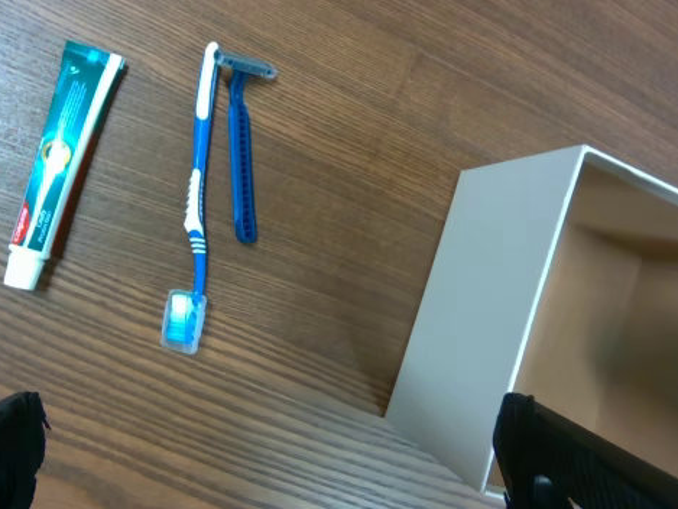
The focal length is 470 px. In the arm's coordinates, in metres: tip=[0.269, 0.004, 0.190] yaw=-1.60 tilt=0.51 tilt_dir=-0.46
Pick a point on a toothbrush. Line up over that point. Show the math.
Toothbrush: pixel (187, 305)
Spot straight below the gripper: (196, 306)
Error right in the picture: about -0.005 m
Error up in the picture: about 0.001 m
Picture right, in the arm's axes = (cos(yaw), sin(yaw)) = (cos(-1.60), sin(-1.60)) = (-0.029, -1.000)
Picture up, in the arm's axes = (-sin(yaw), cos(yaw)) = (1.000, -0.029)
Move = error right * picture right + error up * picture up = -0.005 * (-0.029, -1.000) + 0.001 * (1.000, -0.029) = (0.001, 0.005) m
Goal = tip + move = (0.269, 0.004) + (0.001, 0.005) = (0.270, 0.009) m
Distance to move = sqrt(0.001^2 + 0.005^2) = 0.005 m
Lined up to begin with (within 0.02 m)? 0.005 < 0.02, so yes
